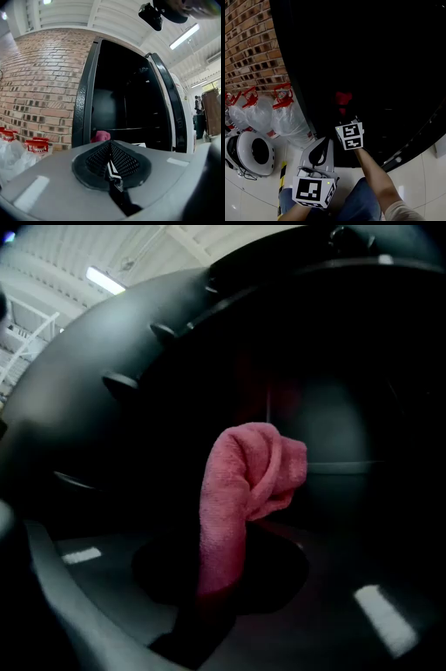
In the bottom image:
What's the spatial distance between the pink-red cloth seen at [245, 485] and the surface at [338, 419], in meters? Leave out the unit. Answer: 0.241
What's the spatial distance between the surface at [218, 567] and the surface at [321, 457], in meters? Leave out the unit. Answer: 0.229
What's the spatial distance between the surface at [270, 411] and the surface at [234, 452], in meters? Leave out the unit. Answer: 0.244
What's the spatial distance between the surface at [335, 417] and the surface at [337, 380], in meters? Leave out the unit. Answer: 0.091
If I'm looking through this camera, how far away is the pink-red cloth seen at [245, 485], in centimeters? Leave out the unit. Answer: 7.8
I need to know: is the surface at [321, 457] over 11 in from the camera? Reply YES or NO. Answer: NO.
